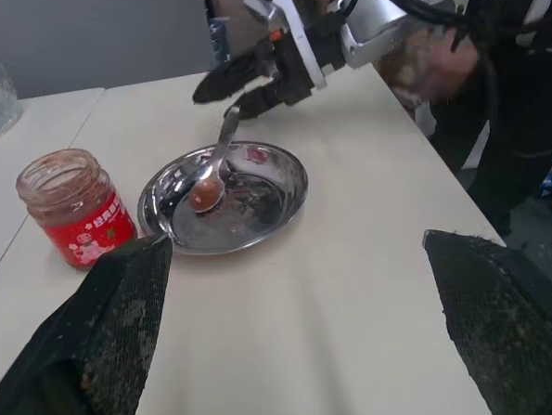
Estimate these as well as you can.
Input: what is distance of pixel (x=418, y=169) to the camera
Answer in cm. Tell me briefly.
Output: About 32.4 centimeters from the camera.
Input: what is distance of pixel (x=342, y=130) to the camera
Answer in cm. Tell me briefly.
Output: About 38.5 centimeters from the camera.
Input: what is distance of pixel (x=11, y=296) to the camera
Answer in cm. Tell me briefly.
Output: About 27.0 centimeters from the camera.
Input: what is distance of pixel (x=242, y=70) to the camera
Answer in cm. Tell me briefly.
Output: About 33.7 centimeters from the camera.
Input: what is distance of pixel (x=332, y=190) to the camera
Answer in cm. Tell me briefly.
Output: About 31.6 centimeters from the camera.
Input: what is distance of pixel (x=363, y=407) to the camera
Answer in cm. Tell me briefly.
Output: About 18.6 centimeters from the camera.
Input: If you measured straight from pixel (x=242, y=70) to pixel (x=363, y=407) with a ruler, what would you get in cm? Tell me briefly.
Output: The distance is about 28.3 centimeters.
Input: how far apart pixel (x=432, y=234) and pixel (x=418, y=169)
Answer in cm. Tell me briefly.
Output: About 24.3 centimeters, straight-line.
